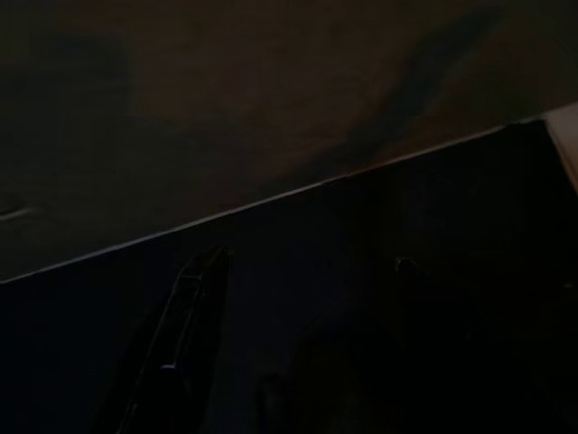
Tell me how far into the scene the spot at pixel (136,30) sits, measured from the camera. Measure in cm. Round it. 23 centimetres
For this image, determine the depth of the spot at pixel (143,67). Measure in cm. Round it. 26 centimetres
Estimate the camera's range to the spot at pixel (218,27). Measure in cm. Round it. 25 centimetres
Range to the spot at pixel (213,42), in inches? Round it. 10 inches
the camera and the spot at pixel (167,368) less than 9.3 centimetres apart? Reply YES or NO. YES
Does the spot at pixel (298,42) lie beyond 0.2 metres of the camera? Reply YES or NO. YES
